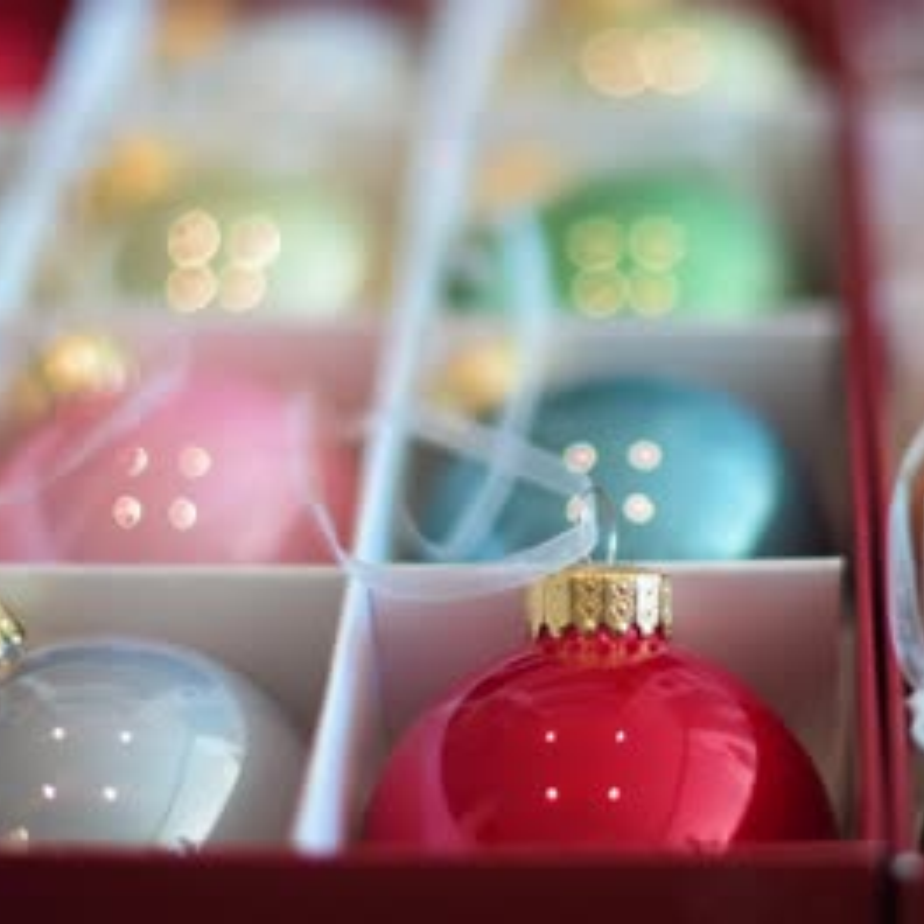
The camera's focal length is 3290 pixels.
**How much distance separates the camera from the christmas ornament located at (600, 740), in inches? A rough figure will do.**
Around 18 inches

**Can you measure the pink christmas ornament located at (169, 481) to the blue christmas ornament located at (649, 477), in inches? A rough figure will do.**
Around 3 inches

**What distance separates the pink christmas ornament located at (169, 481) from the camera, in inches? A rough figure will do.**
Around 20 inches

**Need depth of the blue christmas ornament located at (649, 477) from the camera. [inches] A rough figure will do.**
Around 20 inches

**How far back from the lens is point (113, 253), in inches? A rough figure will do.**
Around 23 inches

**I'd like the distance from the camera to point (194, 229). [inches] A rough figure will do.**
Around 22 inches

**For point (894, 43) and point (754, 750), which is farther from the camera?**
Point (894, 43)

